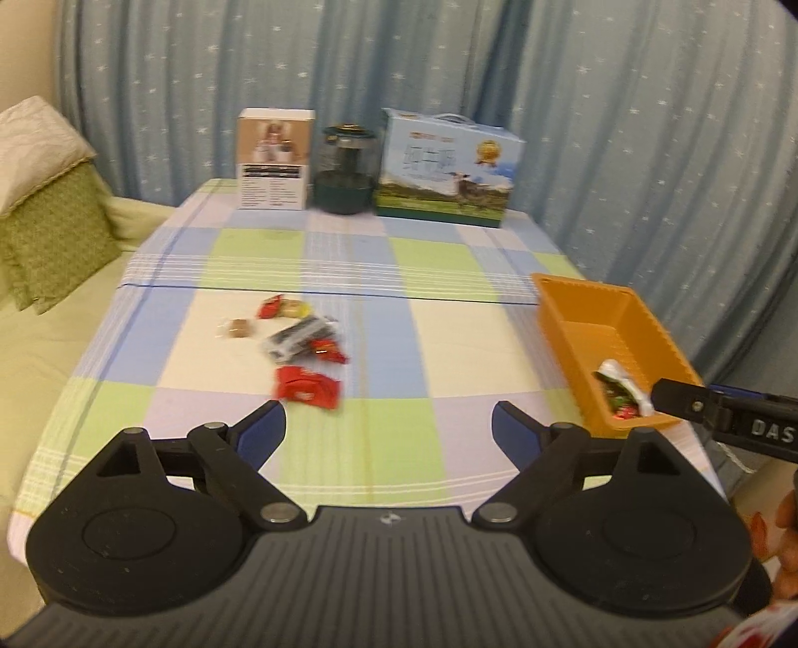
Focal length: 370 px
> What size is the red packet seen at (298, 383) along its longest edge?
approx. 6.4 cm
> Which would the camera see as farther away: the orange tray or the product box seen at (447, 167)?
the product box
